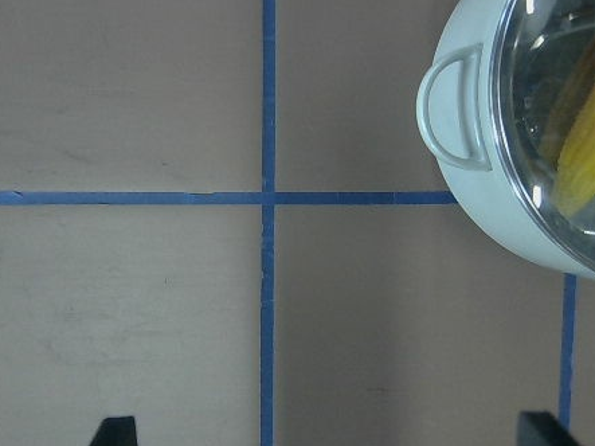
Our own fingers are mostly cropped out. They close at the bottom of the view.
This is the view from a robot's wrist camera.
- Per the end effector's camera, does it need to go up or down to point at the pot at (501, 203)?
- up
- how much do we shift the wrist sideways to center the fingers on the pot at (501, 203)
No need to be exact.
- 124 mm right
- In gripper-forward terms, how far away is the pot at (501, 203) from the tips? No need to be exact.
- 216 mm
